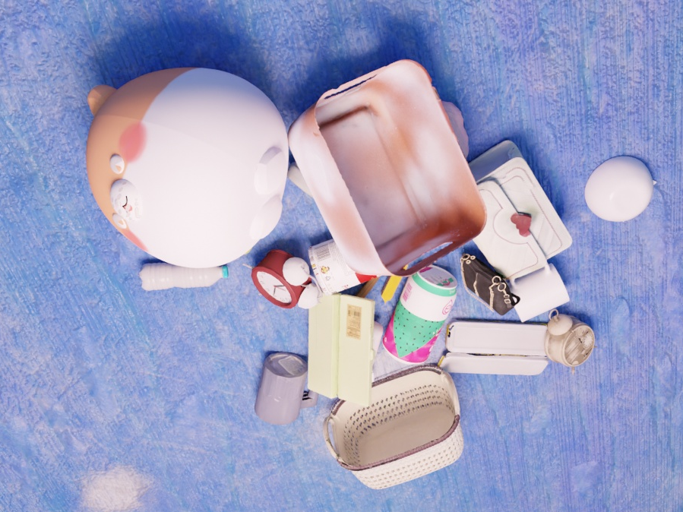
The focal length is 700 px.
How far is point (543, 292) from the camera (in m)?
1.177
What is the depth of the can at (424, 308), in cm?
121.0
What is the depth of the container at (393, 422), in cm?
128.5
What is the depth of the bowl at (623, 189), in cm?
116.0
